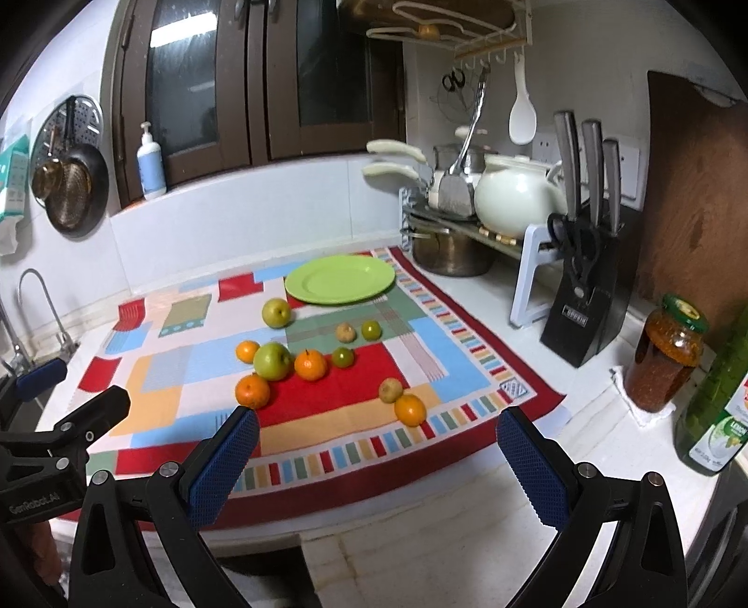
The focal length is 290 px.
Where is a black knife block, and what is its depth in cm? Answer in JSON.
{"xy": [580, 328], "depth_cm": 32.6}
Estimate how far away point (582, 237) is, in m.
0.250
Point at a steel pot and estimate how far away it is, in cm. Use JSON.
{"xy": [445, 252], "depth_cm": 56.7}
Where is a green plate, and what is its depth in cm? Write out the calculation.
Pixel: (336, 279)
Opposite edges: (285, 281), (394, 278)
Apparent size = sqrt((394 - 285)^2 + (281 - 278)^2) = 109 px
Actual size ≈ 21.9 cm
Depth = focal length * actual size / apparent size = 290 * 21.9 / 109 = 58.3 cm
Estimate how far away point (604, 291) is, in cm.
28.5
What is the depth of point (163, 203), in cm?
46.4
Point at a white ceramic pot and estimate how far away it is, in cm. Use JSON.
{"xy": [518, 191], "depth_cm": 34.9}
